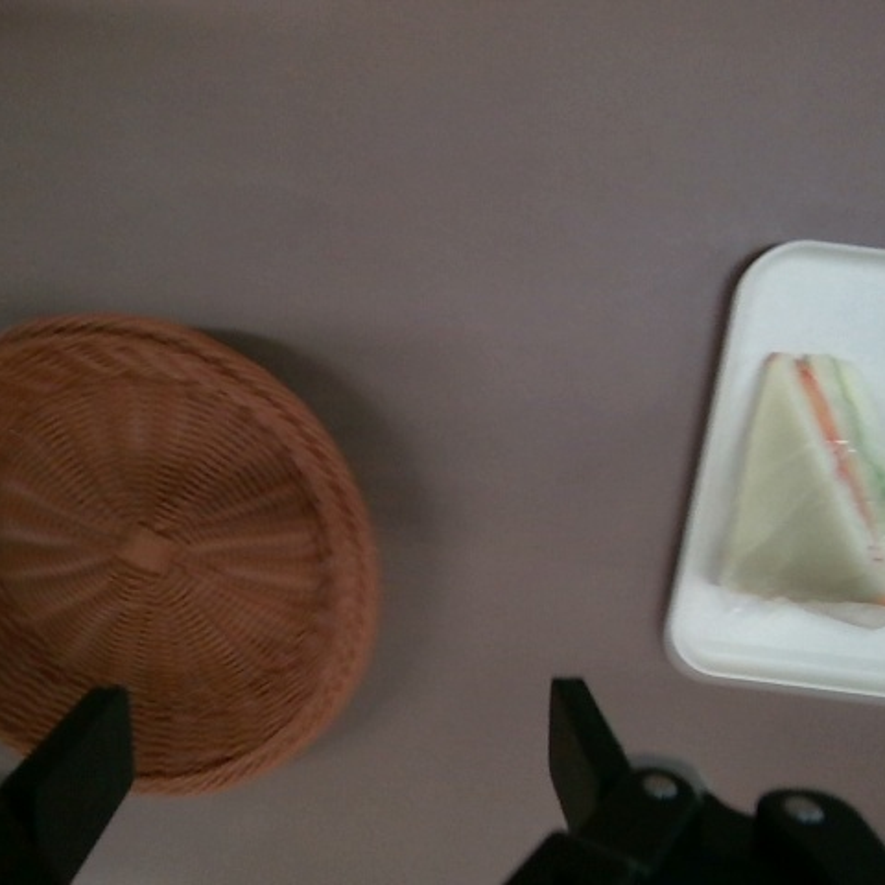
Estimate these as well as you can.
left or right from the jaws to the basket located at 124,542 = left
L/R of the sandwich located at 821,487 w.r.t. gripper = right
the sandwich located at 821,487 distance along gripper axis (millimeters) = 239
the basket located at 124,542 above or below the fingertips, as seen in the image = above
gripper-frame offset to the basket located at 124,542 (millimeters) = left 183 / down 51 / forward 278
